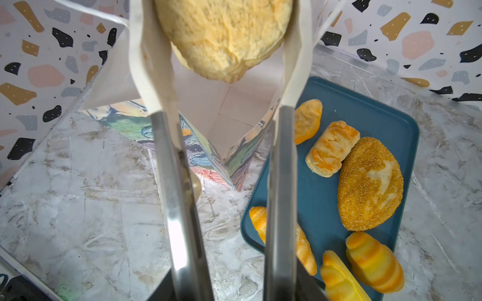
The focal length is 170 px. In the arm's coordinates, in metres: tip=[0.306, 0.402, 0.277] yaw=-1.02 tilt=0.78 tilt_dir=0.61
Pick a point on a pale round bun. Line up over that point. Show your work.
Pale round bun: pixel (221, 34)
Going straight down, the gripper lands at: (243, 218)
Error right in the image ≈ -0.003 m
Error up in the image ≈ 0.092 m
Image right, in the arm's axes = (cos(yaw), sin(yaw)) = (cos(-1.02), sin(-1.02)) = (0.523, -0.852)
Image up, in the arm's axes = (-sin(yaw), cos(yaw)) = (0.852, 0.523)
Move = error right × image right + error up × image up = -0.003 × (0.523, -0.852) + 0.092 × (0.852, 0.523) = (0.077, 0.051) m
New position = tip + move = (0.306, 0.402) + (0.077, 0.051) = (0.383, 0.453) m
Distance to move = √(0.077² + 0.051²) = 0.092 m
Lined up before moving (within 0.02 m)? 0.092 ≥ 0.02, so no
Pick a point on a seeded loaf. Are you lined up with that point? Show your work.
Seeded loaf: pixel (370, 184)
Going straight down, the gripper lands at: (243, 218)
Error right in the image ≈ 0.220 m
Error up in the image ≈ 0.052 m
Image right, in the arm's axes = (cos(yaw), sin(yaw)) = (cos(-1.02), sin(-1.02)) = (0.523, -0.852)
Image up, in the arm's axes = (-sin(yaw), cos(yaw)) = (0.852, 0.523)
Move = error right × image right + error up × image up = 0.220 × (0.523, -0.852) + 0.052 × (0.852, 0.523) = (0.159, -0.160) m
New position = tip + move = (0.306, 0.402) + (0.159, -0.160) = (0.465, 0.242) m
Distance to move = √(0.159² + (-0.160)²) = 0.226 m
Lined up (within 0.02 m)? 0.226 ≥ 0.02, so no
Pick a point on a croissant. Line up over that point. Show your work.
Croissant: pixel (305, 250)
Going straight down, the gripper lands at: (243, 218)
Error right in the image ≈ 0.106 m
Error up in the image ≈ -0.046 m
Image right, in the arm's axes = (cos(yaw), sin(yaw)) = (cos(-1.02), sin(-1.02)) = (0.523, -0.852)
Image up, in the arm's axes = (-sin(yaw), cos(yaw)) = (0.852, 0.523)
Move = error right × image right + error up × image up = 0.106 × (0.523, -0.852) + (-0.046) × (0.852, 0.523) = (0.016, -0.114) m
New position = tip + move = (0.306, 0.402) + (0.016, -0.114) = (0.322, 0.288) m
Distance to move = √(0.016² + (-0.114)²) = 0.115 m
Lined up before moving (within 0.02 m)? 0.115 ≥ 0.02, so no
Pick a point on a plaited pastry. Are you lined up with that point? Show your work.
Plaited pastry: pixel (333, 148)
Going straight down, the gripper lands at: (243, 218)
Error right in the image ≈ 0.169 m
Error up in the image ≈ 0.115 m
Image right, in the arm's axes = (cos(yaw), sin(yaw)) = (cos(-1.02), sin(-1.02)) = (0.523, -0.852)
Image up, in the arm's axes = (-sin(yaw), cos(yaw)) = (0.852, 0.523)
Move = error right × image right + error up × image up = 0.169 × (0.523, -0.852) + 0.115 × (0.852, 0.523) = (0.186, -0.084) m
New position = tip + move = (0.306, 0.402) + (0.186, -0.084) = (0.492, 0.318) m
Distance to move = √(0.186² + (-0.084)²) = 0.204 m
Lined up (within 0.02 m)? 0.204 ≥ 0.02, so no
